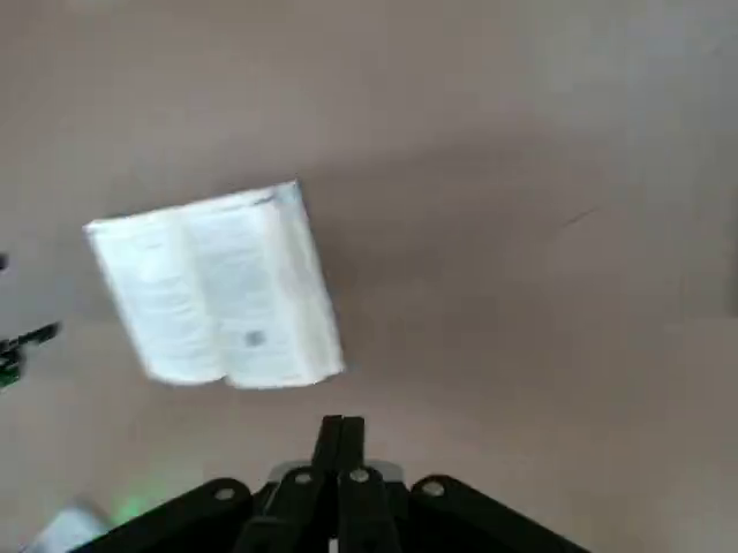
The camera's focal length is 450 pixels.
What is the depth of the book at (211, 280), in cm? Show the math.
Actual size ≈ 24.5 cm
Edges: (196, 203), (232, 385)
Size in the image = √((232 − 196)² + (385 − 203)²) = 186 px
Distance = focal length × actual size ÷ size in the image = 450 × 24.5 ÷ 186 = 59.3 cm
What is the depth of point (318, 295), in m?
0.528
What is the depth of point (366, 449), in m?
0.603
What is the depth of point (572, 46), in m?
0.361
